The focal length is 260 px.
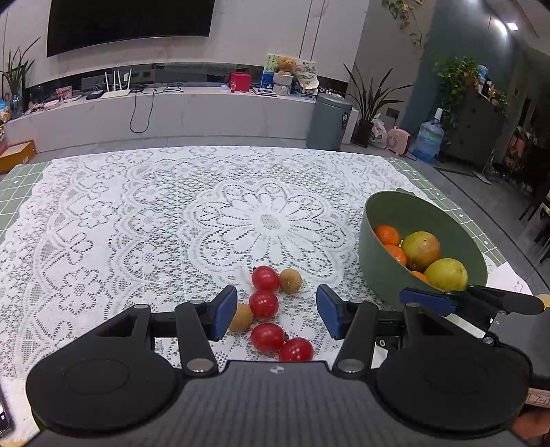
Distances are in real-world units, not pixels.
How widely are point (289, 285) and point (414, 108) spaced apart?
2.717 meters

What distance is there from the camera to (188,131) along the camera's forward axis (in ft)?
5.102

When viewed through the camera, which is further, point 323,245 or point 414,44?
point 414,44

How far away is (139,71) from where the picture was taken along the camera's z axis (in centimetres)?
136.0

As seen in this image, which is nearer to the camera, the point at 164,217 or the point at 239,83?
the point at 164,217

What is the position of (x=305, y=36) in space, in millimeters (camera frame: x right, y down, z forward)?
(226, -1462, 1526)

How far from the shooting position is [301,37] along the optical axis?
5.027 feet

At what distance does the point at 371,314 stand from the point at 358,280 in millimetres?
242

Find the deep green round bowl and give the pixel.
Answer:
[373,266]

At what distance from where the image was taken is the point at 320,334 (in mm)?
251

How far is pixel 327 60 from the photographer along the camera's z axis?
1705 mm

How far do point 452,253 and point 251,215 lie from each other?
0.320 metres

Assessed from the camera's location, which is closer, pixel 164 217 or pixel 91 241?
pixel 91 241

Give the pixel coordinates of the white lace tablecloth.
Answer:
(138, 220)

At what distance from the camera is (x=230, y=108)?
154.9 cm

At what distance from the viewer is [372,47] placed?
1.670 m

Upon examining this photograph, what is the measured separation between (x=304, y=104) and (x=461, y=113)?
190.2 centimetres

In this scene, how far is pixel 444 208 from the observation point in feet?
1.781

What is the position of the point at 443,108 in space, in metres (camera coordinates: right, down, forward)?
(1.804, -1.302, 2.090)
